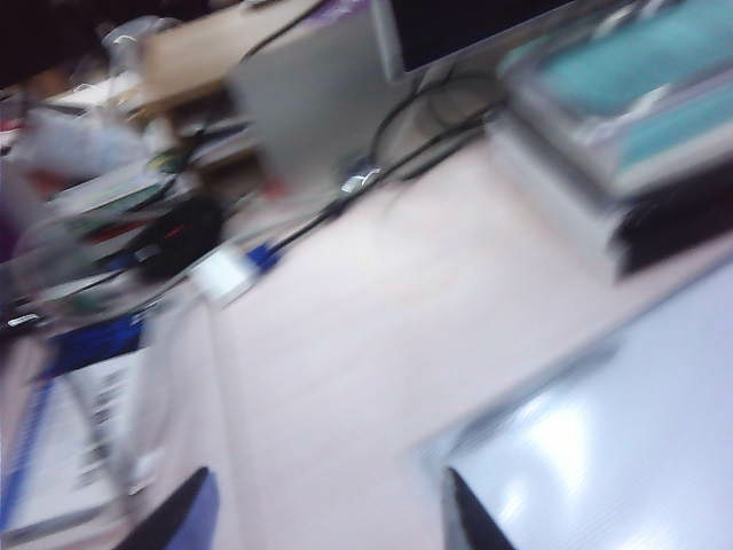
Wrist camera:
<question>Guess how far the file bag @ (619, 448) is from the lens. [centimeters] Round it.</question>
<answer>33 cm.</answer>
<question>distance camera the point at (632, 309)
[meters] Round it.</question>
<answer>0.39 m.</answer>
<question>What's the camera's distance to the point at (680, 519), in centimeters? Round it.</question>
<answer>29 cm.</answer>
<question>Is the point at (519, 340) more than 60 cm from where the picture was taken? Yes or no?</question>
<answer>No.</answer>
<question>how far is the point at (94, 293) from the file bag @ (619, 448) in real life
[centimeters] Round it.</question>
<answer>47 cm.</answer>
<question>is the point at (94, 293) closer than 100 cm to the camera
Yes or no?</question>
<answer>Yes.</answer>
